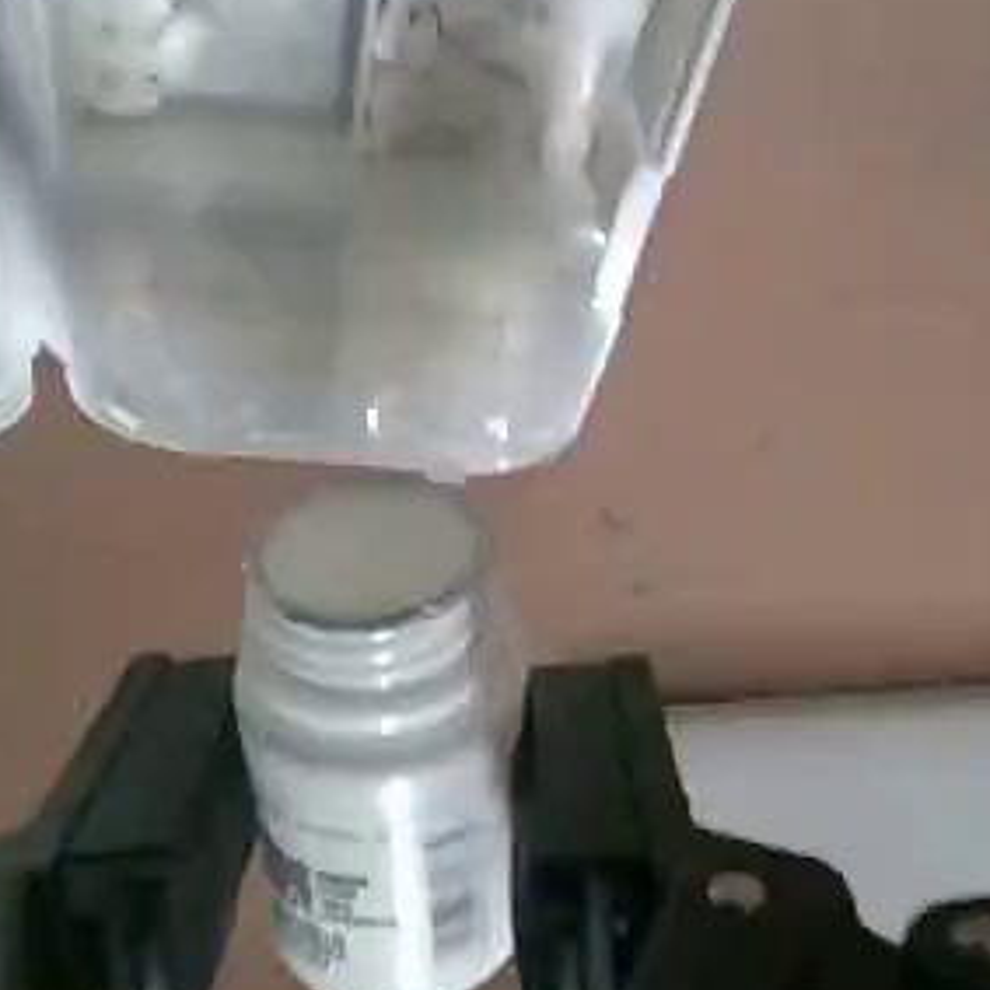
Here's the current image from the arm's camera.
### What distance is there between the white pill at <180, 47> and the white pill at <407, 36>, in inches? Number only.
1.0

